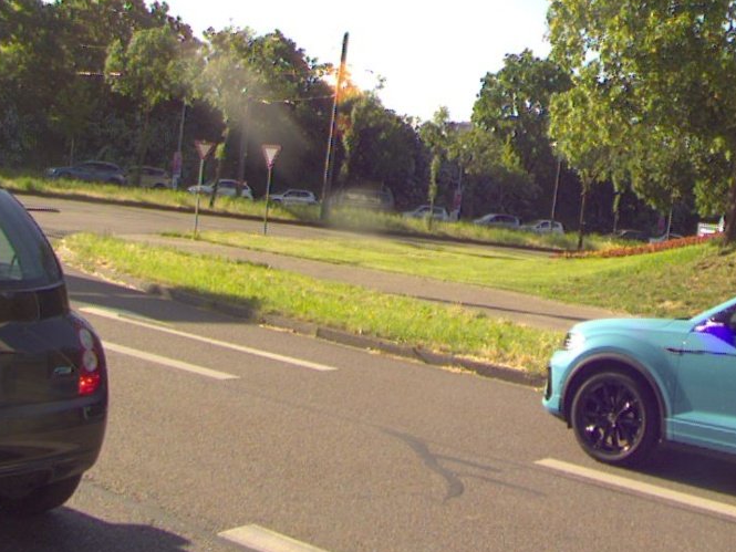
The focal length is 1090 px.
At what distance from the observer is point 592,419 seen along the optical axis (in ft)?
25.7

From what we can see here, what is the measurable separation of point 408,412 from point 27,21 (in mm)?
71243

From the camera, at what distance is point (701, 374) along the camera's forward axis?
23.7 feet

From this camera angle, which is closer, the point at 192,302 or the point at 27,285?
the point at 27,285

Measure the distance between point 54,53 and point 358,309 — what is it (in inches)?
2553

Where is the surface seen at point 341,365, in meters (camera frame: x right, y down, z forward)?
(-0.24, 0.86, 11.07)

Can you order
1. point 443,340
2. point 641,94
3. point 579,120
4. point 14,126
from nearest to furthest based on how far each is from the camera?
point 443,340
point 641,94
point 579,120
point 14,126

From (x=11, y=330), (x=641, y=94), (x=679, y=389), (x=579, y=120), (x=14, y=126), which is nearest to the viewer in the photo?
(x=11, y=330)

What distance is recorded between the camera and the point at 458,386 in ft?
34.6

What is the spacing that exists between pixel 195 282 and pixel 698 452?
999 centimetres

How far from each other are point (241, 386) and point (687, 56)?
12.9 meters

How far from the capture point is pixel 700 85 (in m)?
21.9

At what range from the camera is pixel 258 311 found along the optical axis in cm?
1406

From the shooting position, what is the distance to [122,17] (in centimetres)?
8016

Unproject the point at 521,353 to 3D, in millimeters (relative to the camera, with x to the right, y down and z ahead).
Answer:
(1690, 809, 11830)

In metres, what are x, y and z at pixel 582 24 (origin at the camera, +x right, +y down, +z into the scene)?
(4.32, -4.84, 21.42)

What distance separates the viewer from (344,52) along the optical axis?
49.7 meters

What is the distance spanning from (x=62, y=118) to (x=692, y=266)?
5598cm

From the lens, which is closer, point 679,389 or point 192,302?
point 679,389

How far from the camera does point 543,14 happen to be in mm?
22201

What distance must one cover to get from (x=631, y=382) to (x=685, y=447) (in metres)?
0.57

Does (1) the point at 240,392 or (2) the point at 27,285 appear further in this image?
(1) the point at 240,392

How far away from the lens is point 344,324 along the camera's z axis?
43.3ft
